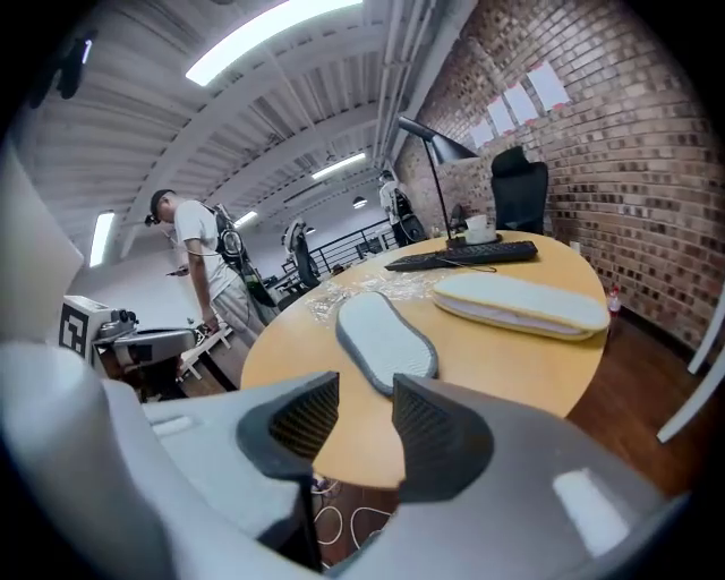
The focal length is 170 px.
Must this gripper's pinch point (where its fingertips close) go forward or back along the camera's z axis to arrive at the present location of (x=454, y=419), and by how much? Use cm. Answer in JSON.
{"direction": "back", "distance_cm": 5.3}

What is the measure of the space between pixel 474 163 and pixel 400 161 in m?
2.710

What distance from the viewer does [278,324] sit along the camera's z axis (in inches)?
22.74

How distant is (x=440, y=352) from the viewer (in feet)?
0.685

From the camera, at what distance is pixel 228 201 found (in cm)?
266.1

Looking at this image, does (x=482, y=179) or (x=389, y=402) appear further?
(x=482, y=179)

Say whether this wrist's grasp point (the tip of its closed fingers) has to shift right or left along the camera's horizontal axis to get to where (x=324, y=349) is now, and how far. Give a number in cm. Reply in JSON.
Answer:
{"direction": "left", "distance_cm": 7.2}

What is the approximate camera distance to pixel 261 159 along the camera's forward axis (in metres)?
2.374

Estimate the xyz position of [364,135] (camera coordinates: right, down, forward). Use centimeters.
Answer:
(-1.8, -343.3, 301.8)

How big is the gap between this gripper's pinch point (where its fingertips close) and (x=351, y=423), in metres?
0.111

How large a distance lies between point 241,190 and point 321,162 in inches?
80.42

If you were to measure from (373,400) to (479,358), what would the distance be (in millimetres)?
136

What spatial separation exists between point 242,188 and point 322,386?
396.3cm

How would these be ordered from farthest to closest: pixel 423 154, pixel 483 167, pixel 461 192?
pixel 423 154 > pixel 461 192 > pixel 483 167

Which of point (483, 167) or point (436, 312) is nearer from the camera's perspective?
point (436, 312)

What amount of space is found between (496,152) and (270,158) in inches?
133.59

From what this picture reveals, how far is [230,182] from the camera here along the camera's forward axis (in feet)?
8.193

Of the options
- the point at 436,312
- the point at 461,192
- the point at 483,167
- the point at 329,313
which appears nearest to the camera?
the point at 436,312

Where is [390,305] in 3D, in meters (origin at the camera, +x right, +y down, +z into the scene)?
(0.045, 0.027, 0.300)

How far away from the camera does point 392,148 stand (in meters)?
3.573

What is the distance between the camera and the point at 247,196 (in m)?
3.455

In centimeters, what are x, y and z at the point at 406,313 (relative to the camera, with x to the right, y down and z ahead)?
(8.0, 4.5, 32.8)

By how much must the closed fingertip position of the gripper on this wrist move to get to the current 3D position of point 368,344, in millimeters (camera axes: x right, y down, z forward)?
(12, 25, 130)

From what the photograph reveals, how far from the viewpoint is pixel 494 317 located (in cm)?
19.9

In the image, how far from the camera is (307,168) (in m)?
3.591

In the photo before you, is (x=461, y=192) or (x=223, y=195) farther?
(x=223, y=195)

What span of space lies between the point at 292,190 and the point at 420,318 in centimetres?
517.9
